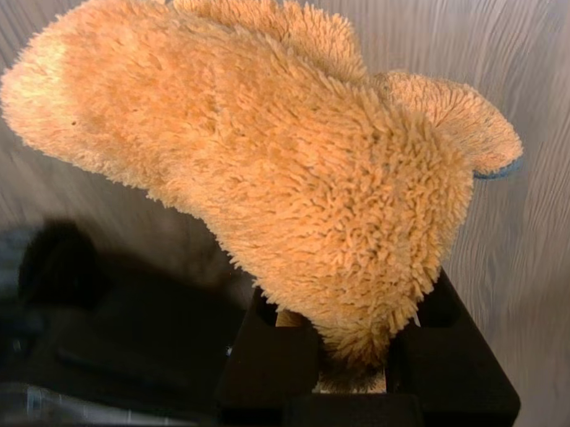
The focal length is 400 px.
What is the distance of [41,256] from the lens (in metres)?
0.47

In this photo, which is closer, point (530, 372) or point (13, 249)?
point (13, 249)

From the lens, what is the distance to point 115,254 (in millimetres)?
557

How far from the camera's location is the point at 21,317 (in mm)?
384

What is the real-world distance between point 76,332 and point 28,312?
5.6 cm

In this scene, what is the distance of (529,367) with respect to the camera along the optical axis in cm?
66.8

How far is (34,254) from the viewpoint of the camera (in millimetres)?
457

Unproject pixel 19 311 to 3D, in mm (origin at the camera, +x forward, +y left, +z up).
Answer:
(392, 251, -93)

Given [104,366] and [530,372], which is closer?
[104,366]

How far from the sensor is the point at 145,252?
21.68 inches

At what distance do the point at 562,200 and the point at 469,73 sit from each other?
219 mm

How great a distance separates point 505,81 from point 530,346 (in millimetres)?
474

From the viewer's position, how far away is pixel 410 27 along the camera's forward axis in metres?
0.37

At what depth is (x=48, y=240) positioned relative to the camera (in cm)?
47.9

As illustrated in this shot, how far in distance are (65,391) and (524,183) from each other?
0.51 m

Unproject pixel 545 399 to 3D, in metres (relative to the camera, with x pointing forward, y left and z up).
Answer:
(0.728, -0.505, -0.361)

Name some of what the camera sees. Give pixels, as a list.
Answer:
- cloth (260, 154)

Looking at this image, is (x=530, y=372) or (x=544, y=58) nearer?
(x=544, y=58)
